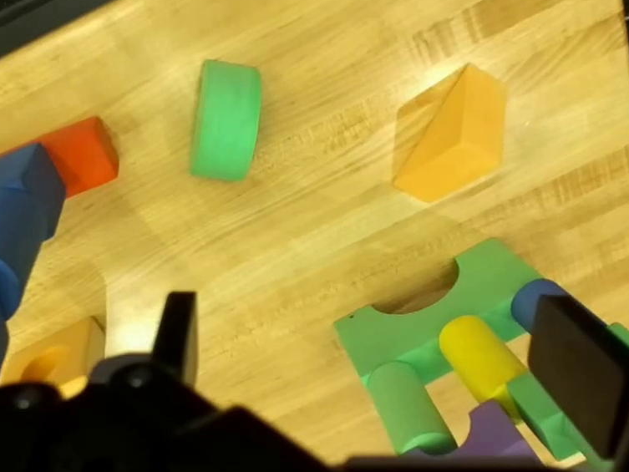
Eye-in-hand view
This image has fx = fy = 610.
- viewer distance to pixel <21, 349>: 0.462 m
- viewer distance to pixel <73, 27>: 0.380 m
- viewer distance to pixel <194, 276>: 0.478 m
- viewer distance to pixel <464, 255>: 0.528 m
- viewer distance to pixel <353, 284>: 0.520 m
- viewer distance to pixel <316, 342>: 0.535 m
